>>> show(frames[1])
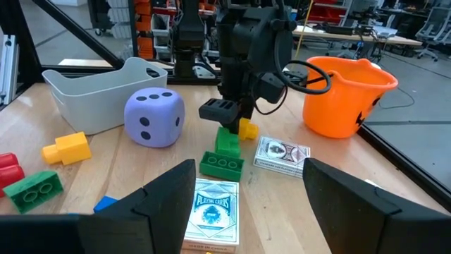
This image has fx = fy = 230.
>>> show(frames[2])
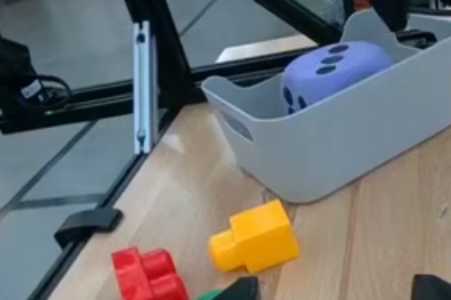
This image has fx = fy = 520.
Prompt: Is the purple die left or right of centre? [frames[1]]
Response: Left

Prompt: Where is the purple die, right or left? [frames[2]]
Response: Right

